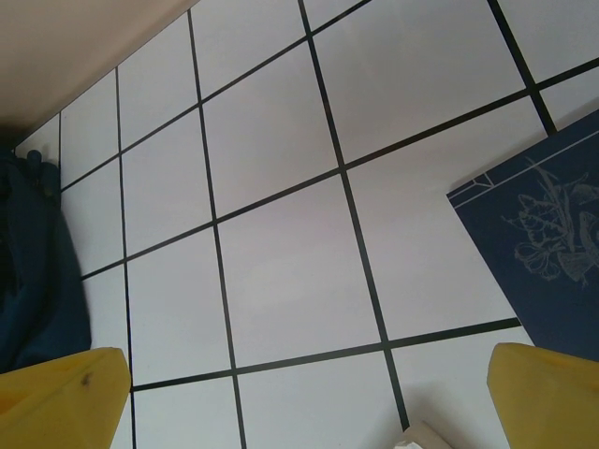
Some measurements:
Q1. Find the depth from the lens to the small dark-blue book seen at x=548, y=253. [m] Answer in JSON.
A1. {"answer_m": 0.151}

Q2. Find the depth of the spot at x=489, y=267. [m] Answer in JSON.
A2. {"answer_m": 0.163}

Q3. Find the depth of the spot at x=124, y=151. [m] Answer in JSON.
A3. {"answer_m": 0.331}

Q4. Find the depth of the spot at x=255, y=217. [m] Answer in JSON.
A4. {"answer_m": 0.242}

